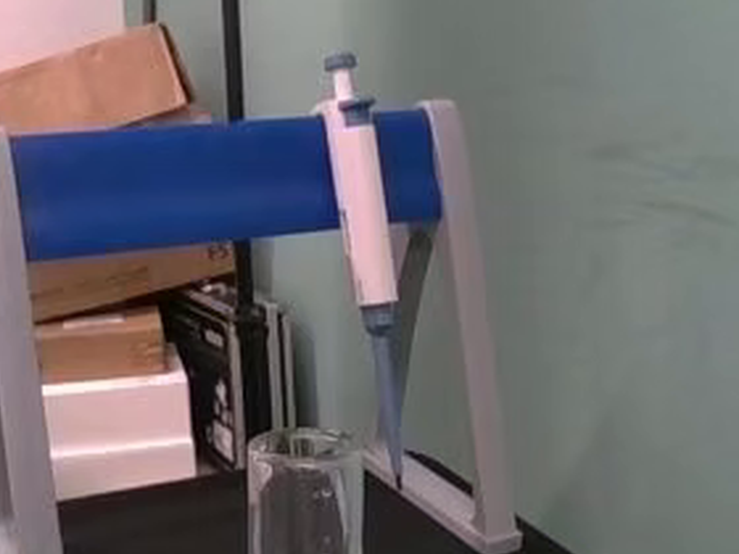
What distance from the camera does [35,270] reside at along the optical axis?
1750 millimetres

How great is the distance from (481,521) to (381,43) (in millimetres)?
859

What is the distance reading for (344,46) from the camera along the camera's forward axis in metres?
1.485

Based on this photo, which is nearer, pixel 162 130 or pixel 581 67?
pixel 162 130

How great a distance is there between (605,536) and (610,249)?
0.301m

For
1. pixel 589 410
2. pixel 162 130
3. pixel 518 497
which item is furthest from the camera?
pixel 518 497

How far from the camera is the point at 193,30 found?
2.135 m

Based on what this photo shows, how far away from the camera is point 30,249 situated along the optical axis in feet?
1.747

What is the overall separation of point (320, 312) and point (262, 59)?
44.9 centimetres

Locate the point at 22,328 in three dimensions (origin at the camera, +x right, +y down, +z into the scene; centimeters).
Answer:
(-17.9, 2.6, 51.9)

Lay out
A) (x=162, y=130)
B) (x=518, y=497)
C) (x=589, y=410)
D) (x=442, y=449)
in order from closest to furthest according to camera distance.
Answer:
(x=162, y=130) < (x=589, y=410) < (x=518, y=497) < (x=442, y=449)

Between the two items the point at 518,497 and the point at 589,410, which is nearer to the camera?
the point at 589,410

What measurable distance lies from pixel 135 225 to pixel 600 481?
2.245ft

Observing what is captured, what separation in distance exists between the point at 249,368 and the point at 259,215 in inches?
23.18

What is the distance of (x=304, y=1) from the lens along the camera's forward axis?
1587mm

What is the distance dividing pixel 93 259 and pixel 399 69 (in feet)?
2.364

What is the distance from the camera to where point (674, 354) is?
0.971 meters

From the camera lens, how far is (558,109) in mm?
1074

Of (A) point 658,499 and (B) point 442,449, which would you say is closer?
(A) point 658,499

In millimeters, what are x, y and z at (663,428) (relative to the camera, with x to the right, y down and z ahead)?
(268, 140, 994)

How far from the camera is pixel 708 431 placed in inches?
37.10

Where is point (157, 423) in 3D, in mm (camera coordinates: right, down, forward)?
(-356, 245, 1709)

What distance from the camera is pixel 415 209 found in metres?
0.649
